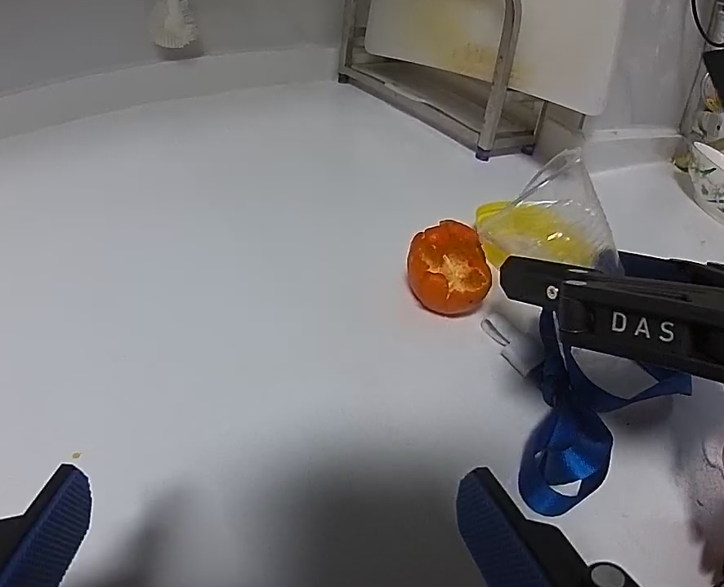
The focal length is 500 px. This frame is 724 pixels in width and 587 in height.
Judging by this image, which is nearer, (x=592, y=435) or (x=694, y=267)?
(x=592, y=435)

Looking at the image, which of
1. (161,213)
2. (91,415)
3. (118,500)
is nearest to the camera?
(118,500)

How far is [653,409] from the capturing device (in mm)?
223

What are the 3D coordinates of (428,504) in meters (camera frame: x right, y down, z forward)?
(0.026, 0.074, 0.167)

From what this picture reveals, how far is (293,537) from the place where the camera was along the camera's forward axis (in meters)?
0.148

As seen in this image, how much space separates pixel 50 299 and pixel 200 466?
0.403 ft

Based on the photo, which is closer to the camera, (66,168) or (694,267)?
(694,267)

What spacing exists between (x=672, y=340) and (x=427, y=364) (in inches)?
4.46

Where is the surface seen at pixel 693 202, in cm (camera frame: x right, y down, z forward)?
(38.7, -11.0, 48.1)

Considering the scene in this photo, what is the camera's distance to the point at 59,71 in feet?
1.165

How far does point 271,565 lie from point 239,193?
231mm

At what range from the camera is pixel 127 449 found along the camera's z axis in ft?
0.526

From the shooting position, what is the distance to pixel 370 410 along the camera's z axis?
0.641 ft

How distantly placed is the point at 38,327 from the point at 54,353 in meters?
0.022

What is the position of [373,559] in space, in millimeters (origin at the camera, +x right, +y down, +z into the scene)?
(7, 86, 147)

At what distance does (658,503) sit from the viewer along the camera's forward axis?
181mm

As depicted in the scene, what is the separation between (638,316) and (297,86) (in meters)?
0.454

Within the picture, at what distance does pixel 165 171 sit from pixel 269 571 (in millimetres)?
274

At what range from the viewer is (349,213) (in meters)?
0.309

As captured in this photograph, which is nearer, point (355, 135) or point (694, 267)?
point (694, 267)

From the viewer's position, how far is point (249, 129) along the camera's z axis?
39.5 cm

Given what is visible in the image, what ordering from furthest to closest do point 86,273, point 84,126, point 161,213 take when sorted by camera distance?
point 84,126, point 161,213, point 86,273

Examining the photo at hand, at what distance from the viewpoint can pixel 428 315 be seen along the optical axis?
0.805 ft
